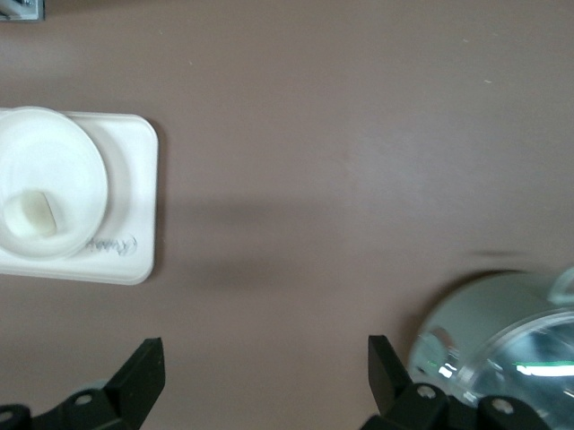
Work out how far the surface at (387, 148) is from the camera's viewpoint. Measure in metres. Approx. 0.429 meters.
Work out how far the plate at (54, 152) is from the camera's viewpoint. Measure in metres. Approx. 0.464 meters.
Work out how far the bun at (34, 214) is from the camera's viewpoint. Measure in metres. Approx. 0.436 meters.
